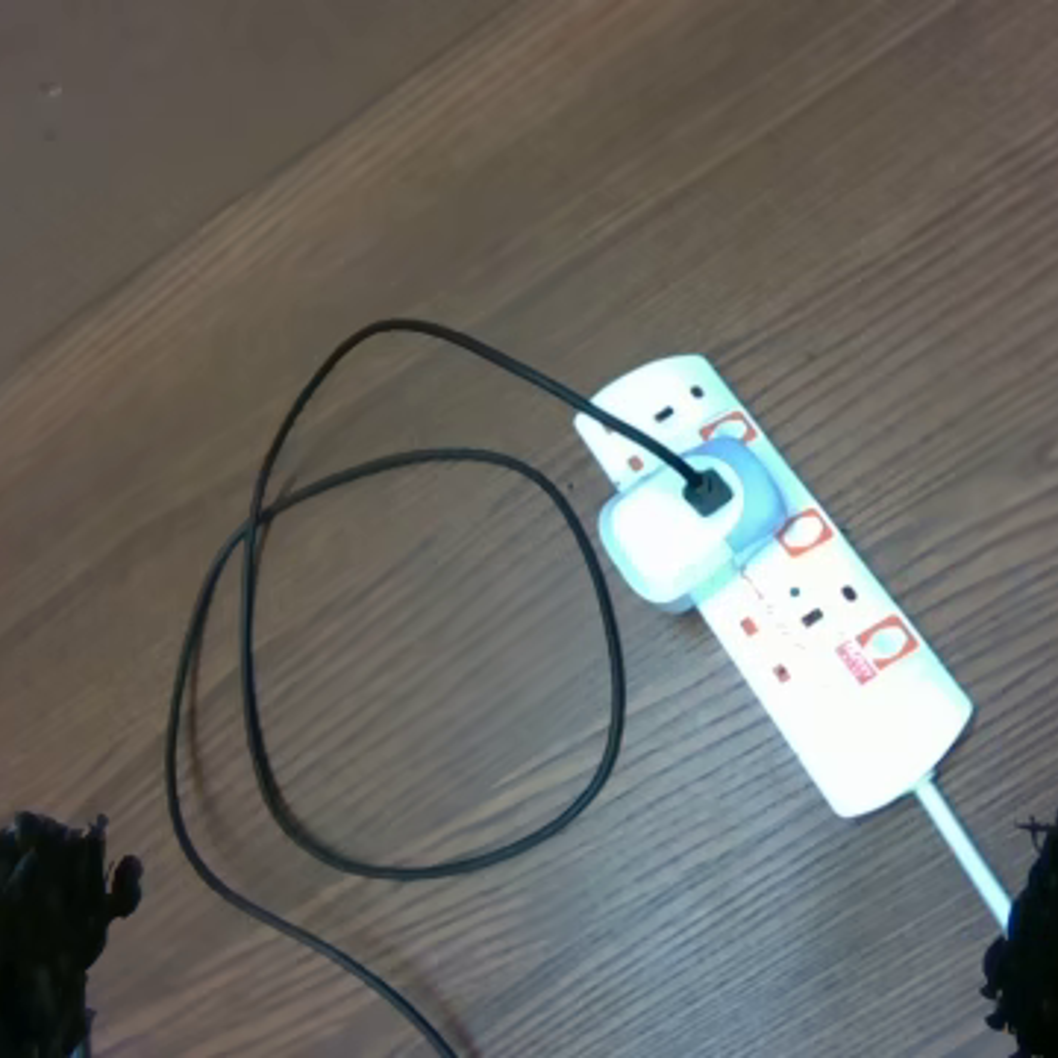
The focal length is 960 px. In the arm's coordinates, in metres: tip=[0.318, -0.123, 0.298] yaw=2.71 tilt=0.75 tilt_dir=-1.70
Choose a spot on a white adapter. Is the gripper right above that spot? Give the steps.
White adapter: at (759, 562)
Spot straight below the gripper: (782, 822)
Gap right in the picture ≈ -0.002 m
Gap up in the picture ≈ 0.099 m
Picture right, in the arm's axes = (cos(yaw), sin(yaw)) = (cos(2.71), sin(2.71)) = (-0.908, 0.418)
Picture up, in the arm's axes = (-sin(yaw), cos(yaw)) = (-0.418, -0.908)
Move = gap right × picture right + gap up × picture up = -0.002 × (-0.908, 0.418) + 0.099 × (-0.418, -0.908) = (-0.040, -0.091) m
New position = tip + move = (0.318, -0.123) + (-0.040, -0.091) = (0.278, -0.214) m
Distance to move = √((-0.040)² + (-0.091)²) = 0.099 m
Lined up (within 0.02 m)? 0.099 ≥ 0.02, so no
